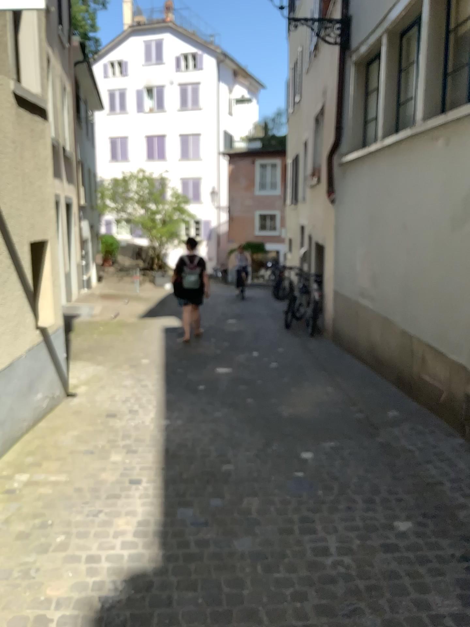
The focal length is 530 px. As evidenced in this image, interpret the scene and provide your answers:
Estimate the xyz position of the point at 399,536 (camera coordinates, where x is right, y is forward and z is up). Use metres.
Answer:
(0.83, 2.70, -1.15)

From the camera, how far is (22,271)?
158 inches

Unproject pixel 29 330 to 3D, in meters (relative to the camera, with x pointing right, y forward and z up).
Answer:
(-1.61, 4.13, -0.15)

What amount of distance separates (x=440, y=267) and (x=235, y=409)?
7.01 ft

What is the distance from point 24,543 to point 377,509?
186cm

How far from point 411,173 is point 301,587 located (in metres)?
3.63

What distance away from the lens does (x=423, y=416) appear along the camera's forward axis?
14.3 feet

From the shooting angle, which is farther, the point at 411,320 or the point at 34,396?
the point at 411,320

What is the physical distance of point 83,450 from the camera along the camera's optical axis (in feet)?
12.4

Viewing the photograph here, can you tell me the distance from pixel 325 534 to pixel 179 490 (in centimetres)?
93

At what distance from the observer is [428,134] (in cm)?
441

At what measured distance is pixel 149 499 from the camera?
3.04 m

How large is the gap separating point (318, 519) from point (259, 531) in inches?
13.7

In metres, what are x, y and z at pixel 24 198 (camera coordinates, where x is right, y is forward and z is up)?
(-1.70, 4.26, 0.91)

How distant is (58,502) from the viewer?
9.84 feet

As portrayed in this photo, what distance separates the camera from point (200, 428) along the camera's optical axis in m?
4.26

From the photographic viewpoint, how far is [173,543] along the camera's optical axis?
2596 millimetres

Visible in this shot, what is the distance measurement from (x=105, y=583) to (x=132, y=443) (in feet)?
5.37

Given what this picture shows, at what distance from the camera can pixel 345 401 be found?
4938mm
